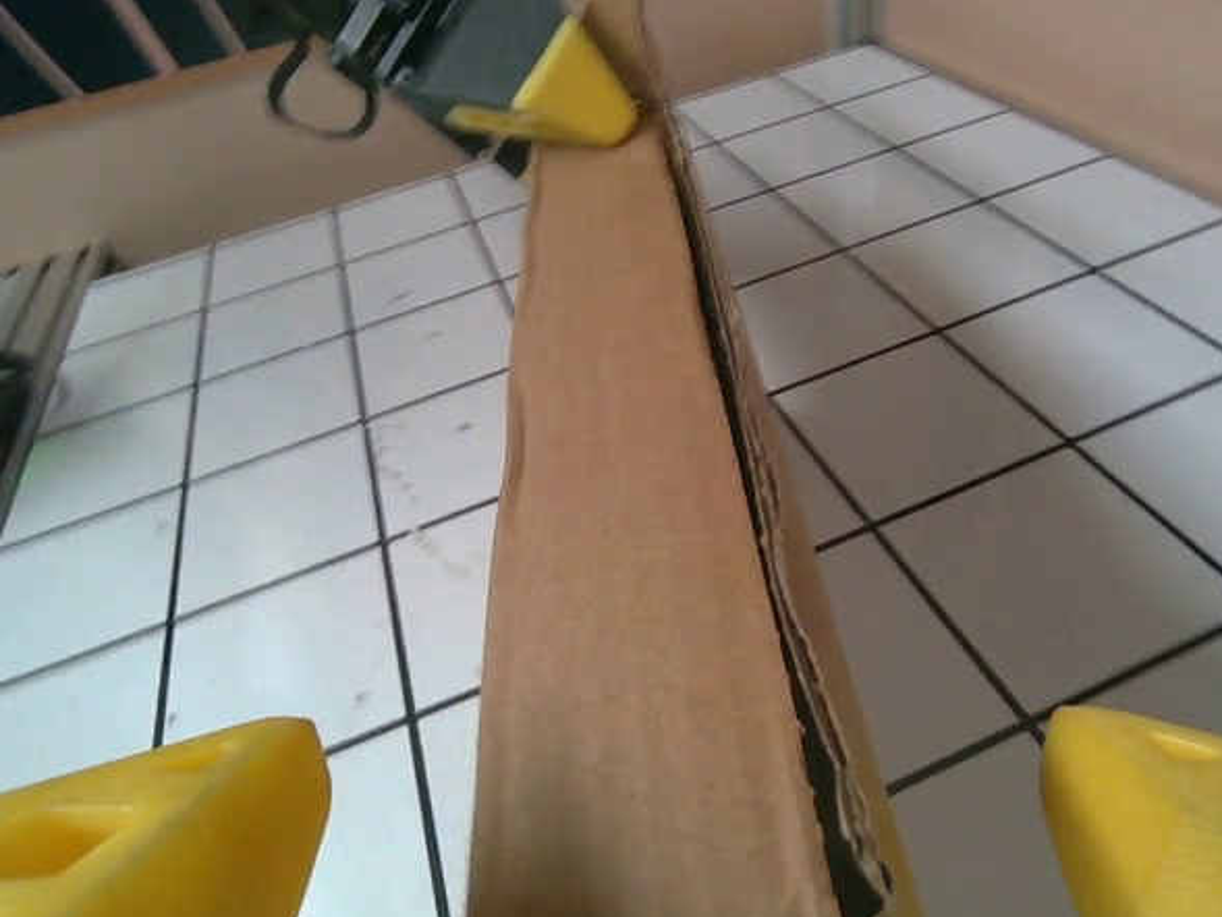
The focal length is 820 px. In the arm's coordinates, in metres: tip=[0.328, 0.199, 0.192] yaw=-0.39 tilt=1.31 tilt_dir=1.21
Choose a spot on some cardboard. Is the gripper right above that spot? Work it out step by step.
Cardboard: at (679, 779)
Where the gripper would land: (692, 805)
Gap right in the picture ≈ -0.002 m
Gap up in the picture ≈ 0.004 m
Picture right, in the arm's axes = (cos(yaw), sin(yaw)) = (cos(-0.39), sin(-0.39)) = (0.925, -0.380)
Picture up, in the arm's axes = (-sin(yaw), cos(yaw)) = (0.380, 0.925)
Move = gap right × picture right + gap up × picture up = -0.002 × (0.925, -0.380) + 0.004 × (0.380, 0.925) = (0.000, 0.004) m
Target = tip + move = (0.328, 0.199) + (0.000, 0.004) = (0.328, 0.203) m
Distance to move = √(0.000² + 0.004²) = 0.004 m
Lined up (within 0.02 m)? 0.004 < 0.02, so yes
